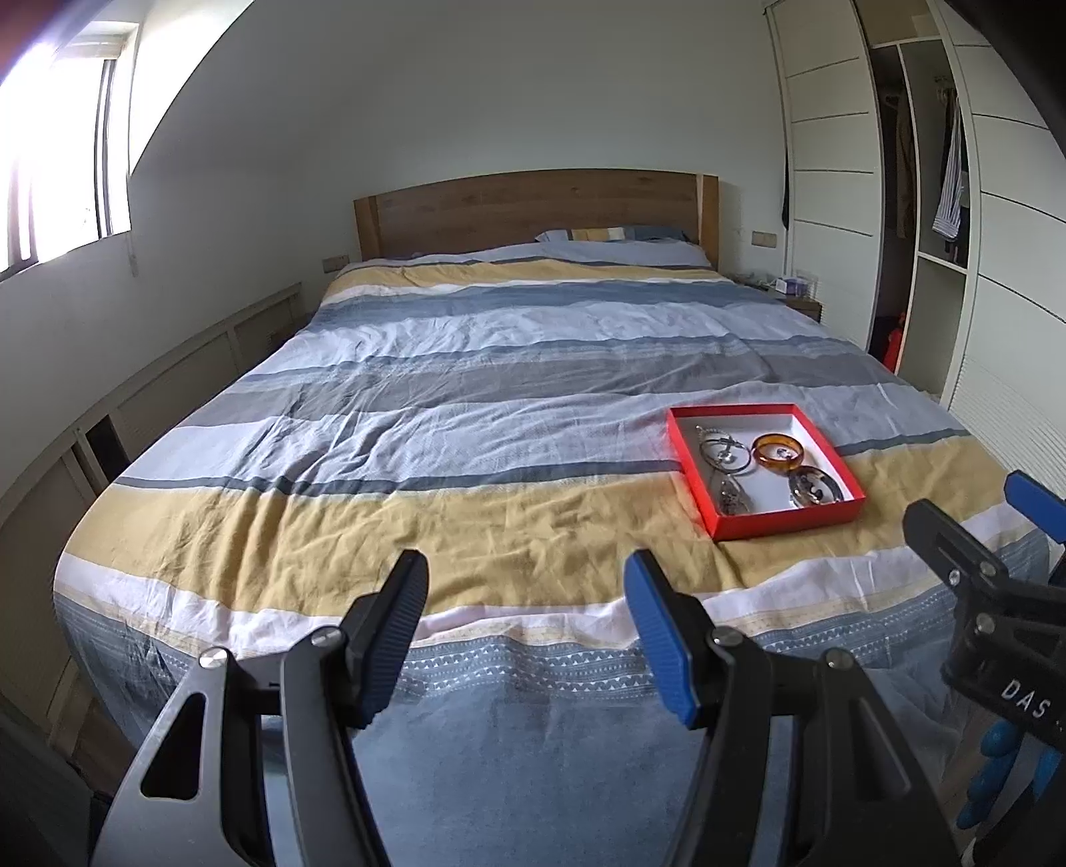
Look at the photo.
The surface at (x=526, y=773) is 0.02 metres above the bed.
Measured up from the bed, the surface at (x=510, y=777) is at 0.02 metres.
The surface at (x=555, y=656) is 0.02 metres above the bed.
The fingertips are 0.19 metres off the bed.
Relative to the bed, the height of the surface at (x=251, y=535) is 0.00 metres.
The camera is 0.29 metres above the bed.
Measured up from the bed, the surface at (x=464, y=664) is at 0.02 metres.
